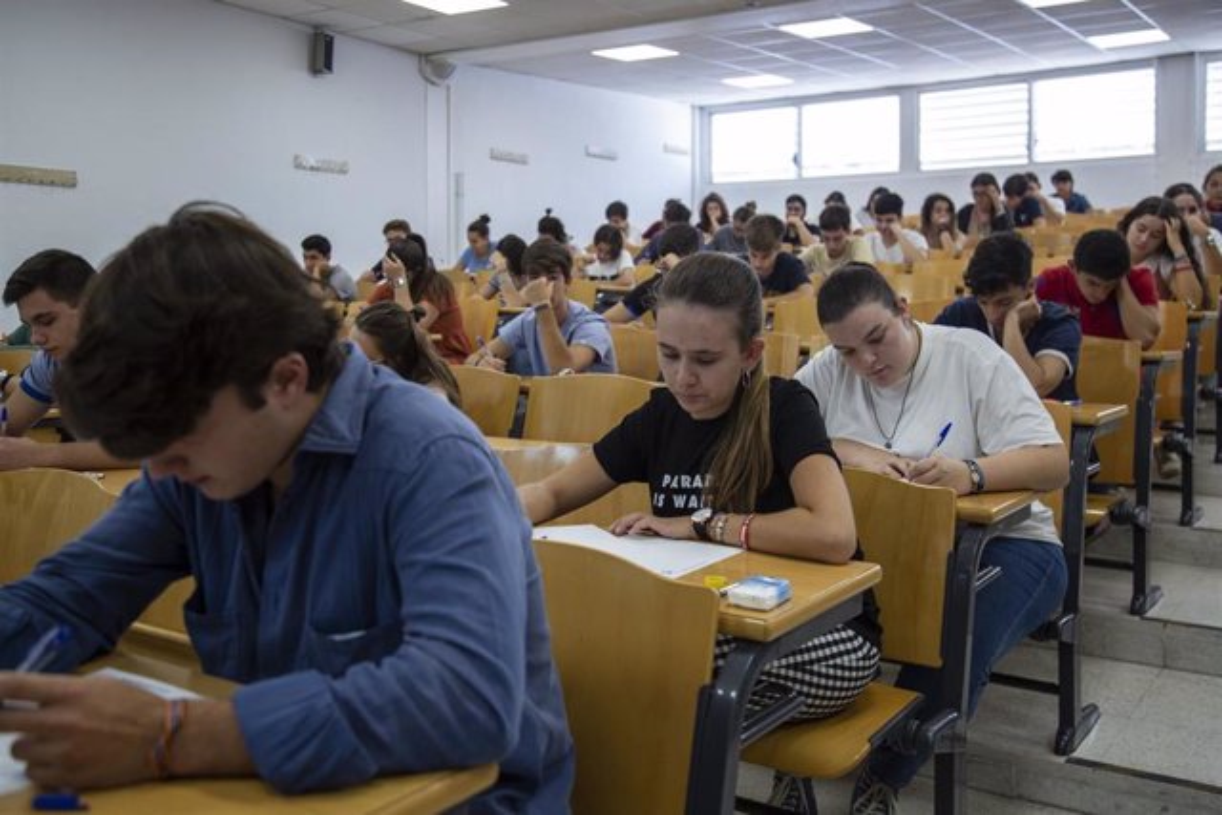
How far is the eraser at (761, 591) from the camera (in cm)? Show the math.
Endpoints: (722, 593), (791, 592)
Physical size ~ 9.0 cm
Apparent size = sqrt((791 - 722)**2 + (593 - 592)**2) = 69 px
Focal length ~ 1180 px
Distance = focal length * physical size / apparent size = 1180 * 9.0 / 69 = 153.9 cm
